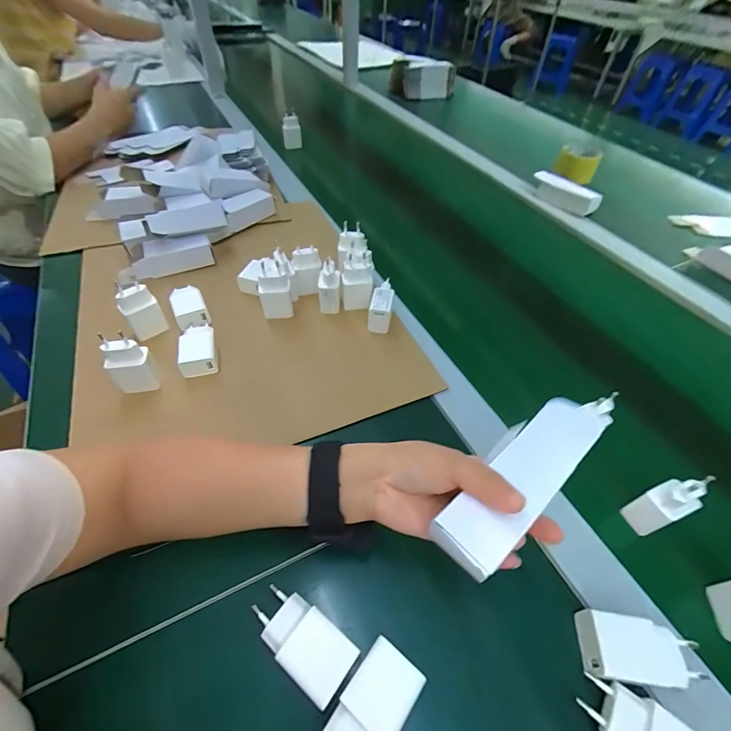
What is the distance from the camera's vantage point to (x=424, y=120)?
3.866 ft

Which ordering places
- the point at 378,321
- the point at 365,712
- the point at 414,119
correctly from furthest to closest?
the point at 414,119, the point at 378,321, the point at 365,712

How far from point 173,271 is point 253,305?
0.413 feet

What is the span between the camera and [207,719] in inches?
9.74

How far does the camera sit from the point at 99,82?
0.76 m

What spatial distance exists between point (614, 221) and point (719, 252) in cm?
22.1

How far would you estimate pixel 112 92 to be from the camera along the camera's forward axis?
2.589 feet

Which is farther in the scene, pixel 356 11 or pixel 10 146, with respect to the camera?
pixel 356 11

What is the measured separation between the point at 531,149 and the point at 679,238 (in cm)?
75.4

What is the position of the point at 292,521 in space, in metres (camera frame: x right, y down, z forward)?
(-0.055, 0.118, 0.279)

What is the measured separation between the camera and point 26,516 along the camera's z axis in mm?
205

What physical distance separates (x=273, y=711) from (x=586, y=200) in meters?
0.85

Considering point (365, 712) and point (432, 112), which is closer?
point (365, 712)

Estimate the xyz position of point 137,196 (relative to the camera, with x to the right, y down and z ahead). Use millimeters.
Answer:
(-382, -283, 621)

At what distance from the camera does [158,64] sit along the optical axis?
1.25m

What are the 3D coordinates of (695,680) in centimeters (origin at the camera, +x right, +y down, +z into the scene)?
(22.9, 21.9, 25.7)

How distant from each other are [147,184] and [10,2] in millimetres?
1340

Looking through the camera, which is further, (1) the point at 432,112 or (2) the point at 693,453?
(1) the point at 432,112

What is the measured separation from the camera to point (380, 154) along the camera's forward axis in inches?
51.22

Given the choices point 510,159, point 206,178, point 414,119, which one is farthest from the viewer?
point 510,159

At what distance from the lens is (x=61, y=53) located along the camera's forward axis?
1.32m

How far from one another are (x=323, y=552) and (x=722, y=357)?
70.8 cm

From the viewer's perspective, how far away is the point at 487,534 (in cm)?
22.2
